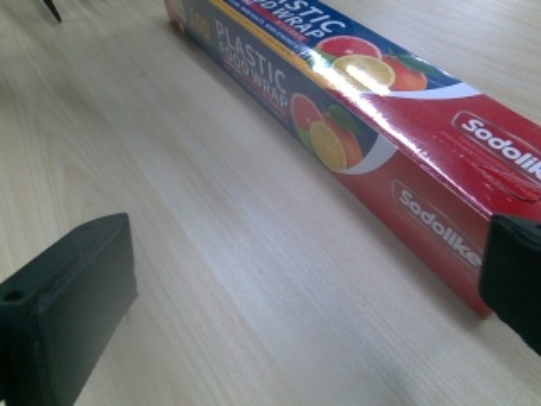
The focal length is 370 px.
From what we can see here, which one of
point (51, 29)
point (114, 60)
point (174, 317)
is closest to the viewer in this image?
point (174, 317)

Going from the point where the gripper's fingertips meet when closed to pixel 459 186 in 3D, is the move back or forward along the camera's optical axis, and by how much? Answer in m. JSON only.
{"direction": "forward", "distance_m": 0.019}

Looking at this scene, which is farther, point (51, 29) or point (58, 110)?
point (51, 29)

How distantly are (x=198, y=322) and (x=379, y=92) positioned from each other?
0.130 meters

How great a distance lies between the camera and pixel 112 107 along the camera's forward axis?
266 mm

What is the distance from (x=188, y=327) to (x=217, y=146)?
4.44 inches

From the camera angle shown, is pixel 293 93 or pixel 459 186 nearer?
pixel 459 186

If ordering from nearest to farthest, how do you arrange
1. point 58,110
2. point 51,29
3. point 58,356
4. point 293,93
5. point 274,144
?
point 58,356 < point 293,93 < point 274,144 < point 58,110 < point 51,29

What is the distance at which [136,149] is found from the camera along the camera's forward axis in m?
0.236

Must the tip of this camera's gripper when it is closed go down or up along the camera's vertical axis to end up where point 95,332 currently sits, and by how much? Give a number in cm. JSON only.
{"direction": "down", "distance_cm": 1.9}

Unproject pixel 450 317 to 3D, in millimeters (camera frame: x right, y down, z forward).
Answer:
(75, 48, 152)

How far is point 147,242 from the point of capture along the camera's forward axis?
0.191 metres

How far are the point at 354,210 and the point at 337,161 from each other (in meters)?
0.027

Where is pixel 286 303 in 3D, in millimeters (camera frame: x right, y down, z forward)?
(7, 45, 163)

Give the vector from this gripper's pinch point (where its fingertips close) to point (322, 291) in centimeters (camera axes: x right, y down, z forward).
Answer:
(1.4, 3.3, 5.2)

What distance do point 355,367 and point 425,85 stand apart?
0.410 ft

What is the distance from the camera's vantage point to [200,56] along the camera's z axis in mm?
294

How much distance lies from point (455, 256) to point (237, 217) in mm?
104

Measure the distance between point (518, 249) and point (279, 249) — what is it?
0.113 metres

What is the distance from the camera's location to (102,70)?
298mm

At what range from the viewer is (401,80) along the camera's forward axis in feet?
0.552

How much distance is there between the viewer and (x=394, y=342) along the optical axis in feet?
0.487

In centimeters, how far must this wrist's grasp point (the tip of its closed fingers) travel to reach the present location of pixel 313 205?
8.3

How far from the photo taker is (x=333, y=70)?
0.584 feet

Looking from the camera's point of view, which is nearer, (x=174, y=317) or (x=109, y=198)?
(x=174, y=317)

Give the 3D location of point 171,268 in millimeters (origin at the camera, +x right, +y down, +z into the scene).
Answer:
(-49, 32, 181)

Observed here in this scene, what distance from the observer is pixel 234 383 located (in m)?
0.145
